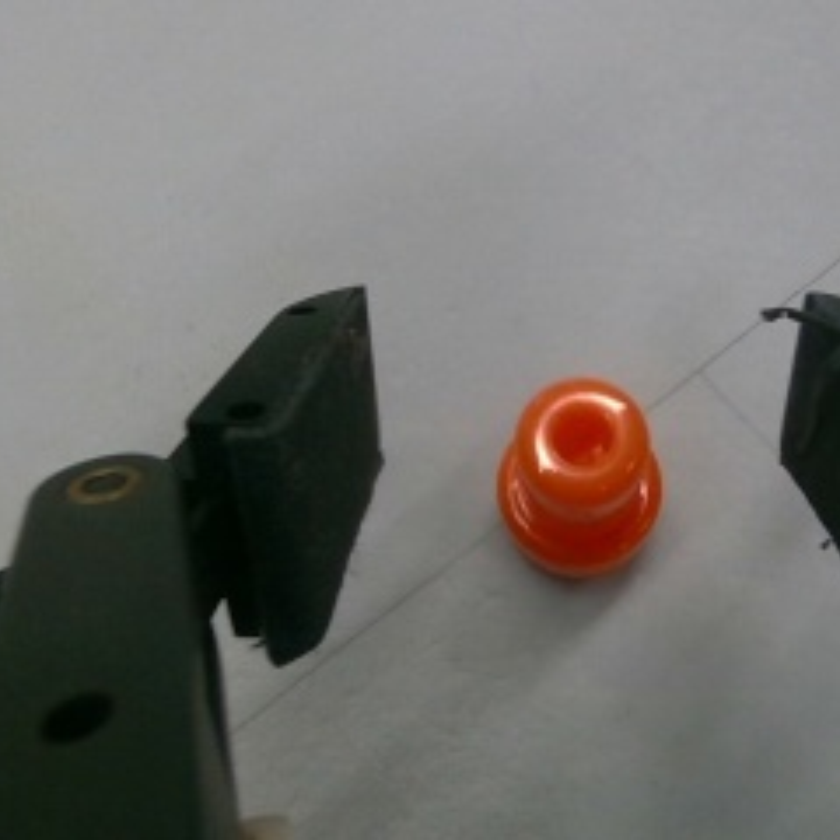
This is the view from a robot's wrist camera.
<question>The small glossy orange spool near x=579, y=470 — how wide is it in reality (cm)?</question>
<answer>approx. 2.5 centimeters</answer>
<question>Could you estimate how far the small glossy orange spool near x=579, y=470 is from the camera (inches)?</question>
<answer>approx. 3.9 inches</answer>
